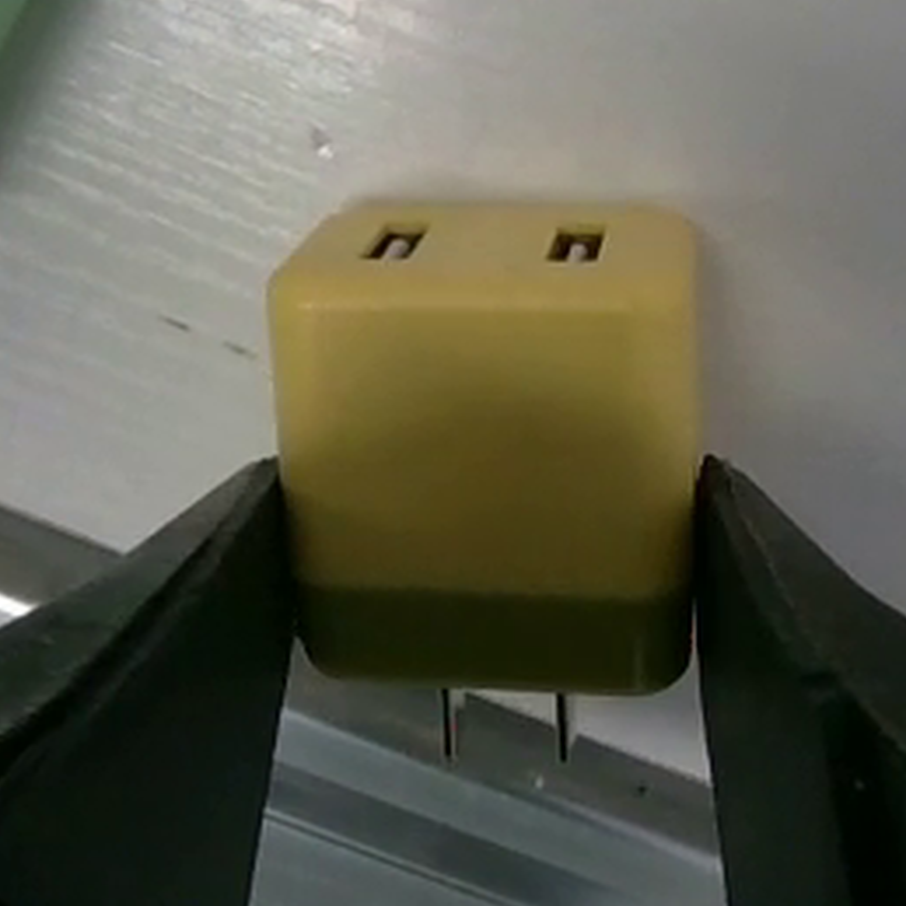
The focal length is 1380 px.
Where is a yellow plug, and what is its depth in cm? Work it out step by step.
Pixel: (487, 365)
Edge pixels: (484, 208), (484, 687)
Size in pixels = 687 - 208 = 479 px
True size ≈ 4.8 cm
Distance from the camera = focal length · true size / size in pixels = 1380 · 4.8 / 479 = 13.8 cm
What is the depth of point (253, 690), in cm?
12.4
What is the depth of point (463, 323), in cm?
12.5
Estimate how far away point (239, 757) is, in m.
0.118
